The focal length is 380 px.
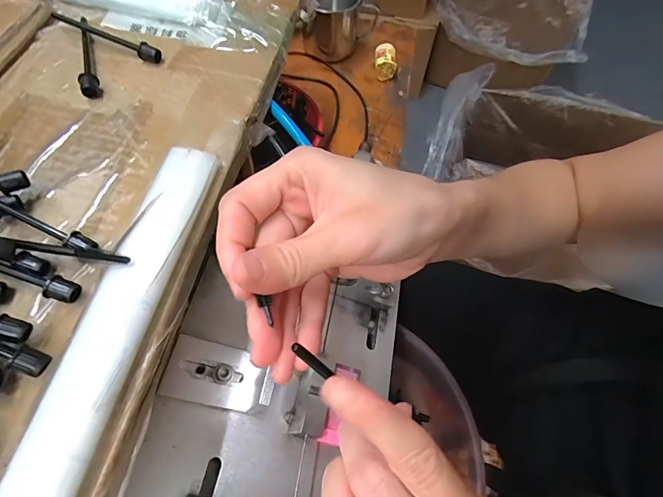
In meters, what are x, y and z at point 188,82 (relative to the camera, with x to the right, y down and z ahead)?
(-0.094, -0.109, 0.248)

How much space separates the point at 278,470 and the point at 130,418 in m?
0.12

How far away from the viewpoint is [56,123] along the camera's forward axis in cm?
22.4

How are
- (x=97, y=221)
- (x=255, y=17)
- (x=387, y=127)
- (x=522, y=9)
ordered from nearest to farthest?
(x=97, y=221) < (x=255, y=17) < (x=387, y=127) < (x=522, y=9)

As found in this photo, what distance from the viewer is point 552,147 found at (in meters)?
1.02

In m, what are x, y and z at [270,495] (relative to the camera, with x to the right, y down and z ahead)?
(-0.037, 0.151, 0.230)

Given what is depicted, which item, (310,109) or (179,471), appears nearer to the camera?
(179,471)

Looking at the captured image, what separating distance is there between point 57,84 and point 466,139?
1012 mm

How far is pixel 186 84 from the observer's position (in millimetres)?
247

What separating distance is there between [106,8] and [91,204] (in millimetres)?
168

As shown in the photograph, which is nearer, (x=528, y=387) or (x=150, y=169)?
(x=150, y=169)

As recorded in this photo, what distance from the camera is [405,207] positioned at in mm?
164

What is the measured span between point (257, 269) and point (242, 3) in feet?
0.81

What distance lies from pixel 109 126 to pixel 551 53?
56.75 inches

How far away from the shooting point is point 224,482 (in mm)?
224

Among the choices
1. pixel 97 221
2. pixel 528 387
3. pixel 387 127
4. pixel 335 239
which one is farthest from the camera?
pixel 387 127

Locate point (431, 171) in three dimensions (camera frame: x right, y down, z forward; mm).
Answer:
(225, -174, 838)

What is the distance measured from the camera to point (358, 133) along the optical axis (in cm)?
43.2

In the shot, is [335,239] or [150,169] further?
[150,169]

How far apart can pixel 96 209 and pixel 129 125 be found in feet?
0.20

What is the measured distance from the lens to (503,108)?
3.018 feet

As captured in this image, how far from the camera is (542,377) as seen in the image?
375 millimetres

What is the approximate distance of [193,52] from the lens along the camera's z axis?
262 mm
